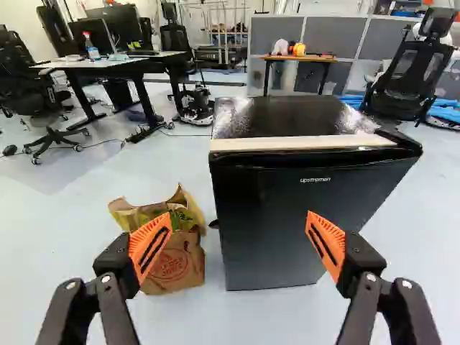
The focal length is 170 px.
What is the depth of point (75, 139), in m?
2.07
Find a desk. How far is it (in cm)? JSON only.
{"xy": [129, 62], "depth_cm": 135.8}
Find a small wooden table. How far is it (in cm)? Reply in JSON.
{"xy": [297, 57], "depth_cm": 224.1}
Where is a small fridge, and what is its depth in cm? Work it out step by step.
Position in the image: (266, 209)
Opposite edges: (214, 195), (395, 186)
Size in the image = √((395 - 214)² + (195 - 186)²) = 181 px
Actual size ≈ 44.5 cm
Distance = focal length × actual size / size in the image = 170 × 44.5 / 181 = 41.8 cm
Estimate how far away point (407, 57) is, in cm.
138.6
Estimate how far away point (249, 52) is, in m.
2.77
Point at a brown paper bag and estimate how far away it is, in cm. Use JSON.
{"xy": [176, 263], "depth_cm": 76.3}
